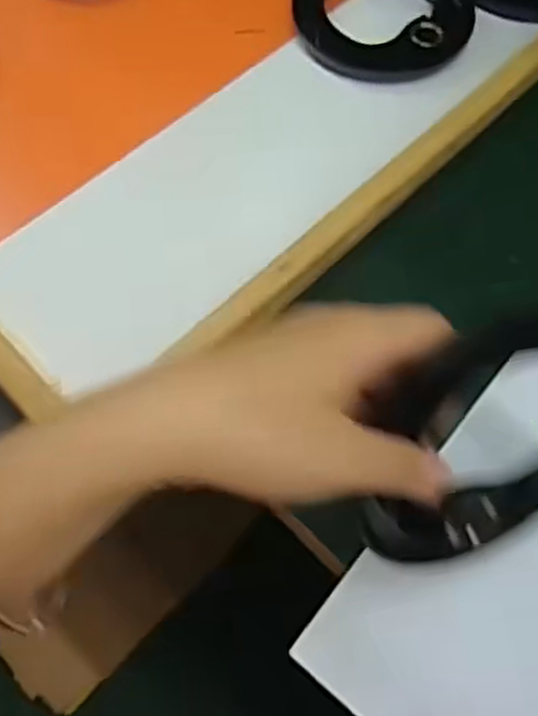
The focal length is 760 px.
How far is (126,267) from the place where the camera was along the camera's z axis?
489 millimetres

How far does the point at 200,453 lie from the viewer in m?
0.253

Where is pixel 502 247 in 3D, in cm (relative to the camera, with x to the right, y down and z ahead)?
(14.5, -6.9, 46.3)

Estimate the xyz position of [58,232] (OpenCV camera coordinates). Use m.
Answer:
(-0.130, -0.079, 0.475)

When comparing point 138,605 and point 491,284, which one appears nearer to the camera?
point 491,284

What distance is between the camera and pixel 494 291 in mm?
454

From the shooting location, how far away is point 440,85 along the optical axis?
51.3 cm

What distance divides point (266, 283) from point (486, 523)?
16.8 centimetres

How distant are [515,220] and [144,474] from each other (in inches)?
12.53

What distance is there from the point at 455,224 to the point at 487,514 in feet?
0.658

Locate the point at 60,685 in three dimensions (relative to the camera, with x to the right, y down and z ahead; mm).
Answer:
(-212, 335, 819)

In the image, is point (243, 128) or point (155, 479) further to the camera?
point (243, 128)

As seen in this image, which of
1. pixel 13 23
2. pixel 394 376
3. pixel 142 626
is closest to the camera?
pixel 394 376

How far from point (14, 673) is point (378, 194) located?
0.664 metres

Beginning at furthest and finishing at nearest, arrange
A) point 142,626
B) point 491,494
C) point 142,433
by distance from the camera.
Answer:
1. point 142,626
2. point 491,494
3. point 142,433

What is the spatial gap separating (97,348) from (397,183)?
0.211m

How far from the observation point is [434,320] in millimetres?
290

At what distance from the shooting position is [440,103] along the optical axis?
49.8cm

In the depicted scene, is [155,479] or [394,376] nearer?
[155,479]

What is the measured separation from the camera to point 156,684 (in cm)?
100.8

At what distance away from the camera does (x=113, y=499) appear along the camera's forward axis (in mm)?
248

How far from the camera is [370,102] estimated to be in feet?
1.637

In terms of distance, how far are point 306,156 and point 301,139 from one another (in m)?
0.012
